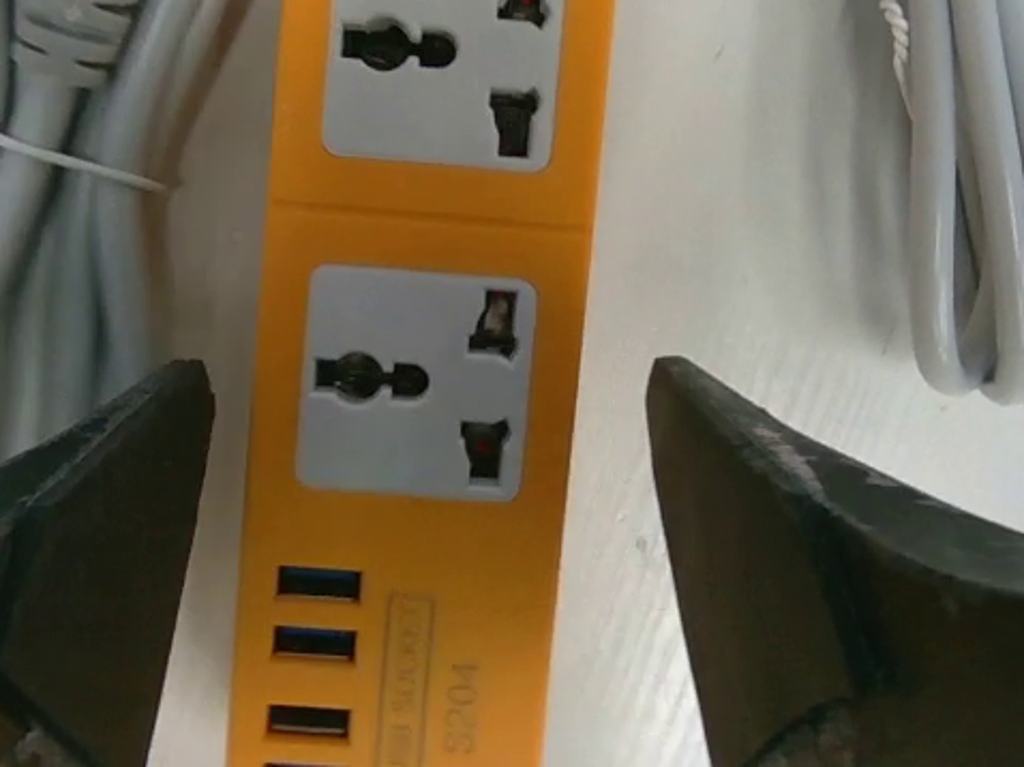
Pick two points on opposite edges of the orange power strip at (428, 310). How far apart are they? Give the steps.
True size ≈ 4.2 cm
Endpoints: (262, 297), (580, 323)
Apparent size = sqrt((580 - 262)^2 + (323 - 297)^2) = 319 px
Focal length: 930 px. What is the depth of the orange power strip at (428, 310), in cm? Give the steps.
Distance = focal length * true size / apparent size = 930 * 4.2 / 319 = 12.2 cm
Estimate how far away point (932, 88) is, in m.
0.165
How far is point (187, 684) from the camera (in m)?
0.165
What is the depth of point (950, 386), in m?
0.179
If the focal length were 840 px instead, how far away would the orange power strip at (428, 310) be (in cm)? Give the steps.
Distance = focal length * true size / apparent size = 840 * 4.2 / 319 = 11.1 cm
